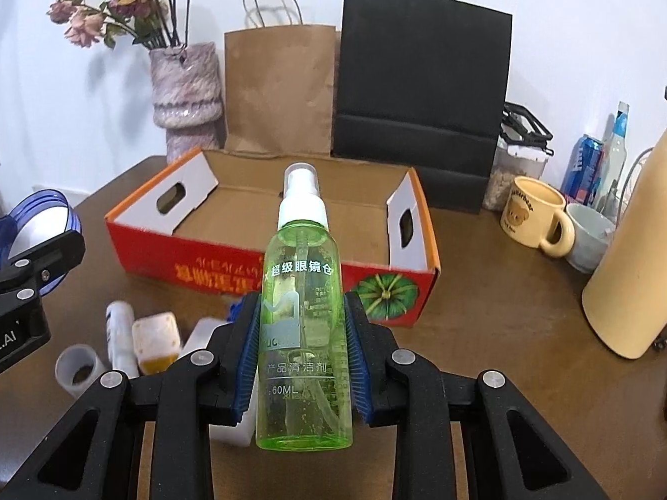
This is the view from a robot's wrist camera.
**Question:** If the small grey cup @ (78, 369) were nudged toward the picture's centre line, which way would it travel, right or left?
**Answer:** Right.

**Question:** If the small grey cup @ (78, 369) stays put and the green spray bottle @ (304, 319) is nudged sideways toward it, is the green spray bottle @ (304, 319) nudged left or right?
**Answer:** Left.

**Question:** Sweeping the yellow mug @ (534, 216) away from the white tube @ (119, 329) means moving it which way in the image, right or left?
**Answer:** Right.

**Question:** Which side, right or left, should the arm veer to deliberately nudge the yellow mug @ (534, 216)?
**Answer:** Right.

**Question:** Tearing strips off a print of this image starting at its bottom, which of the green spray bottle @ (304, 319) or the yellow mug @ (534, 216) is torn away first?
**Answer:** The green spray bottle.

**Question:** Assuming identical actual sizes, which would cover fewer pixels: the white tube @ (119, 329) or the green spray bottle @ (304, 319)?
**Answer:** The white tube.

